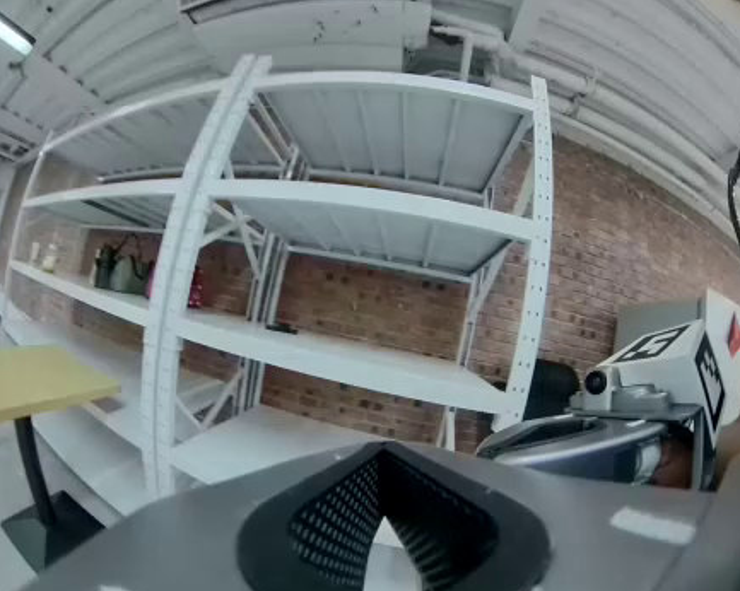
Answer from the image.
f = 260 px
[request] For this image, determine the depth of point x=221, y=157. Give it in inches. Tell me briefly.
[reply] 25.7in, roughly.
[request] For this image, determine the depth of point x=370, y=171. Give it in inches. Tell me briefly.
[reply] 44.9in, roughly.
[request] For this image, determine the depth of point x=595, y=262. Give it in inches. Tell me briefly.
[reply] 47.9in, roughly.
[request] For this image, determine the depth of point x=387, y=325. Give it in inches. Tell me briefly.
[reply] 46.7in, roughly.
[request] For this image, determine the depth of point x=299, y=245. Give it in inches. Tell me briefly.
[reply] 44.2in, roughly.
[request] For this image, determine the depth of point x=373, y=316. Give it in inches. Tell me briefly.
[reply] 47.1in, roughly.
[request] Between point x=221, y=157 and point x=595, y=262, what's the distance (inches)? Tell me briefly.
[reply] About 71.9in, straight-line.
